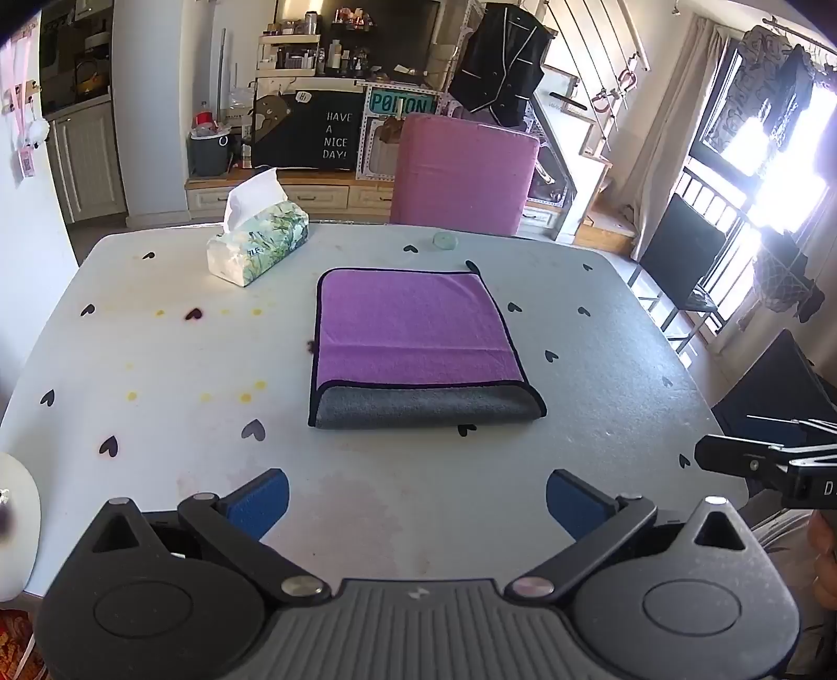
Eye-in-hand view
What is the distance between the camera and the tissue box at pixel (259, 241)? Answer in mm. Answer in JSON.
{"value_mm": 535}

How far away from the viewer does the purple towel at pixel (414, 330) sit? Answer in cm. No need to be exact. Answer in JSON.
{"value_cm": 55}

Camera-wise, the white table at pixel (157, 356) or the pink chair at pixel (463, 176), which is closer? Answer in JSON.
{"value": "white table"}

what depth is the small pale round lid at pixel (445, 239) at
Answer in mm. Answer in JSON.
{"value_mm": 726}

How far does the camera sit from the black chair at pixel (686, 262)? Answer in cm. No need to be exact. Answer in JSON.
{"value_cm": 147}

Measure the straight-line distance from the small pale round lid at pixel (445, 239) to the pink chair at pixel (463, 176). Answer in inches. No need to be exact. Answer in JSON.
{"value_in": 53}

